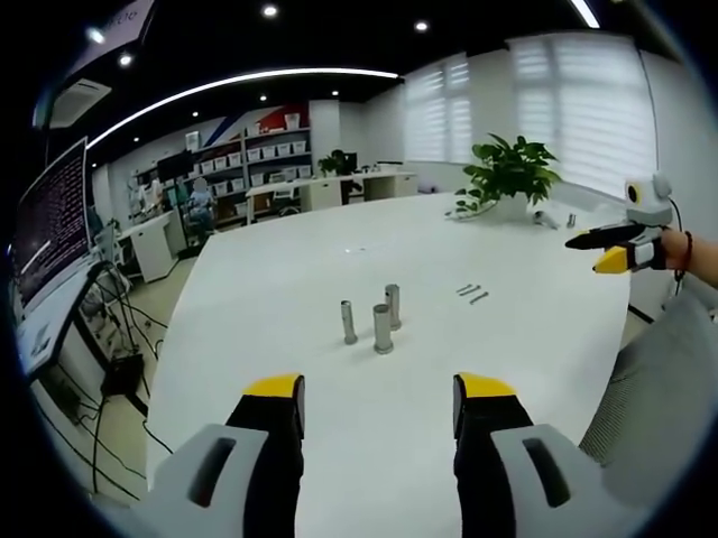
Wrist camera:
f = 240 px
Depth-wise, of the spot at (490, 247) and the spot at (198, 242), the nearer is the spot at (490, 247).
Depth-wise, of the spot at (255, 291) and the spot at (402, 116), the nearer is the spot at (255, 291).
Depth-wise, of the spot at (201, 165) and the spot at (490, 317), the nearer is the spot at (490, 317).
